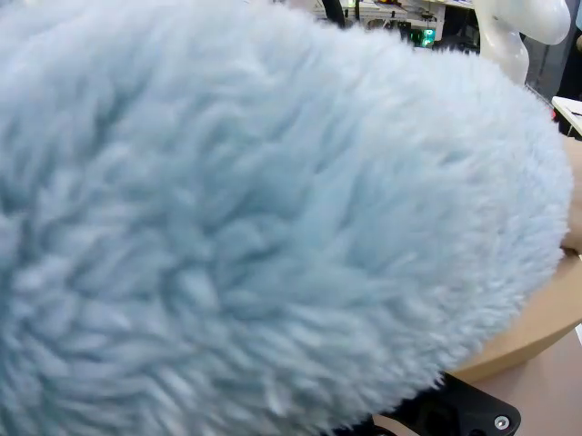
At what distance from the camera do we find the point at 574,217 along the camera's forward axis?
192 millimetres

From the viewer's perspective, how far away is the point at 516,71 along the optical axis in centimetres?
49.0

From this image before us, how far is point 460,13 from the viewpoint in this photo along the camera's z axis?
1678 millimetres

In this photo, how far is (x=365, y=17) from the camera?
1672 mm

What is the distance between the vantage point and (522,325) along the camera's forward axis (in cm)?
15.0

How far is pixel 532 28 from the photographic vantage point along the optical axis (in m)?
0.389

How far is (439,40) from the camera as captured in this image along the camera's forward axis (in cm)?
175.5

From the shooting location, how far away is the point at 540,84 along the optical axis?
8.017ft

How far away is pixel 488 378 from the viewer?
0.717ft
